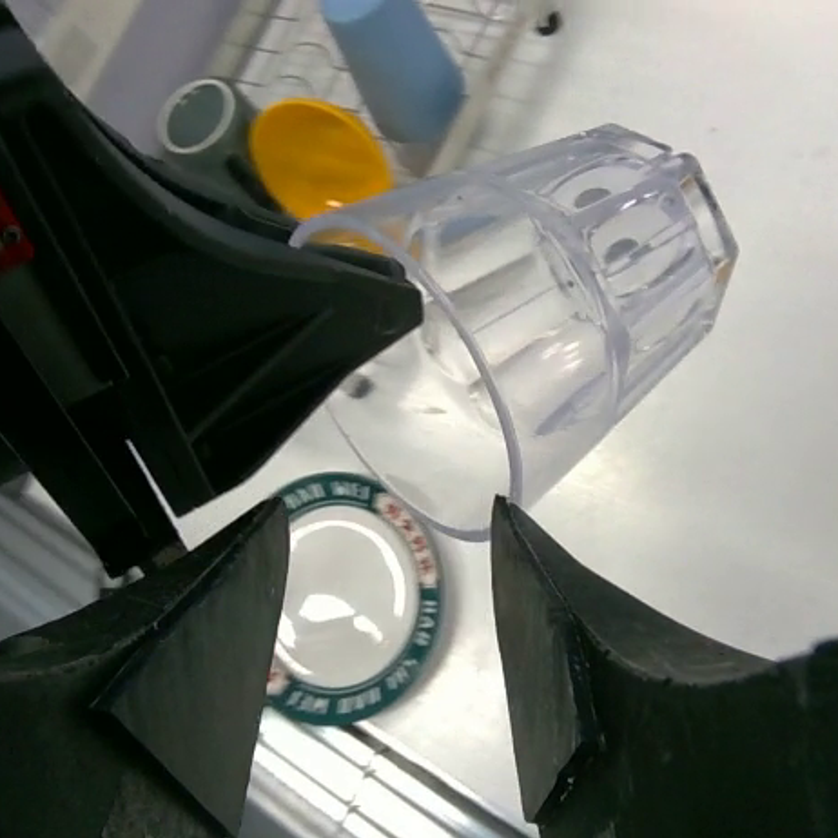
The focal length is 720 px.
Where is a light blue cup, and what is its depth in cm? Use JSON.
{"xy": [407, 77], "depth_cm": 55.6}
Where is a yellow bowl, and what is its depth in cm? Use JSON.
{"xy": [318, 158], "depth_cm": 59.6}
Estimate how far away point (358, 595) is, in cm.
58.4
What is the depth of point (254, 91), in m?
0.76
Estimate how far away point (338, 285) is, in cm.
17.2
